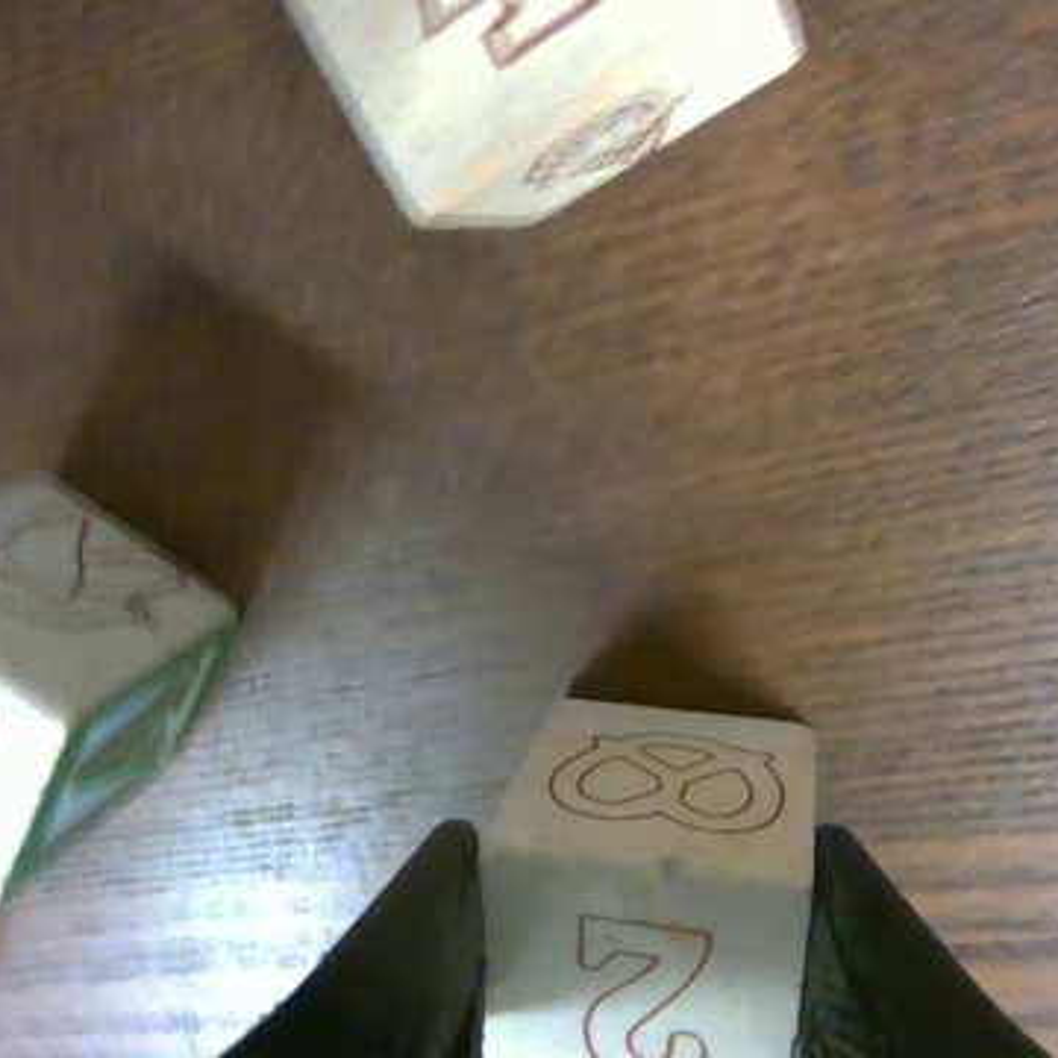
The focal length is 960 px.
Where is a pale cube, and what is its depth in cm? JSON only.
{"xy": [650, 847], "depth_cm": 8.3}
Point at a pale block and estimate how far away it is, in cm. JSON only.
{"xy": [10, 648], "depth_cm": 9.5}
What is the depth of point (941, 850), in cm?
11.1
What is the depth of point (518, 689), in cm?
11.6
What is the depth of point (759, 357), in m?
0.099
